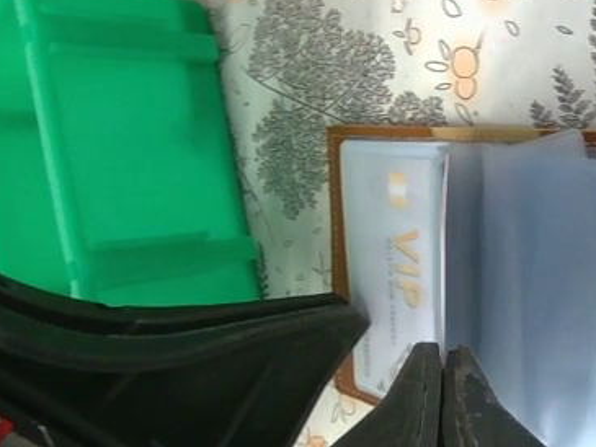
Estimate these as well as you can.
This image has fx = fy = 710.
Q: How far is the spot at x=270, y=7 from where the picture was taken (cm)?
A: 30.1
Q: How far is the spot at x=495, y=248 from where the picture was taken (cm)?
A: 19.2
Q: How far is the spot at x=405, y=13 from where the picture was taken (cm)?
A: 23.7
Q: How far is the spot at x=222, y=204 from where the picture was taken (cm)?
A: 32.1
